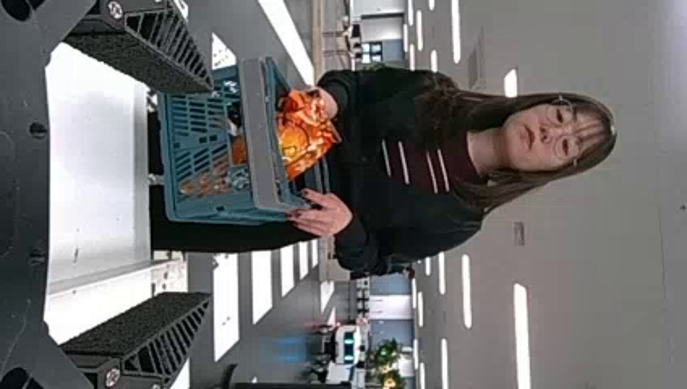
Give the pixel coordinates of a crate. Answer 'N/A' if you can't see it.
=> (208, 154)
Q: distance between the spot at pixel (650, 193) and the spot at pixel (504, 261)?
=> 8.2 ft
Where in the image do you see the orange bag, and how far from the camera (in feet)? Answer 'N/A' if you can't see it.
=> (300, 136), 2.4 ft
